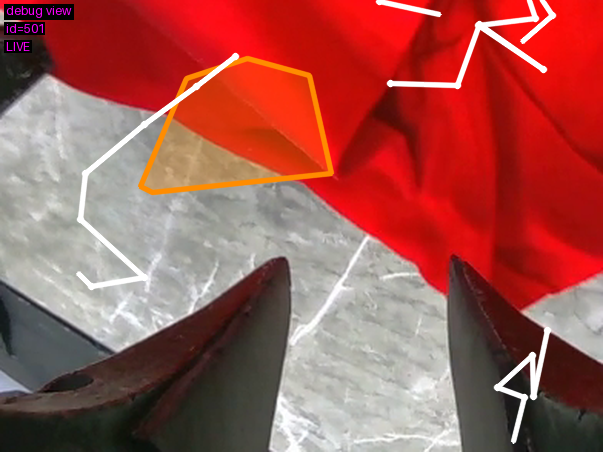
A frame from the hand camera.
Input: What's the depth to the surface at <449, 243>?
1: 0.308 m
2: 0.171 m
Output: 2
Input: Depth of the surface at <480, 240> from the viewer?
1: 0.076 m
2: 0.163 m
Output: 2
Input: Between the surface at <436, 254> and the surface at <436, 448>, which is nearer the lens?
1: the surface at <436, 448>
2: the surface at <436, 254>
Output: 2
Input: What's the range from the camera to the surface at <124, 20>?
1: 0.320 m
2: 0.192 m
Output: 2
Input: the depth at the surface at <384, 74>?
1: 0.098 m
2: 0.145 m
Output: 2
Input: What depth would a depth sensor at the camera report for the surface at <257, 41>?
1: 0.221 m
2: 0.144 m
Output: 2
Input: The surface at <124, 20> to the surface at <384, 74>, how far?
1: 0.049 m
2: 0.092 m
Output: 2
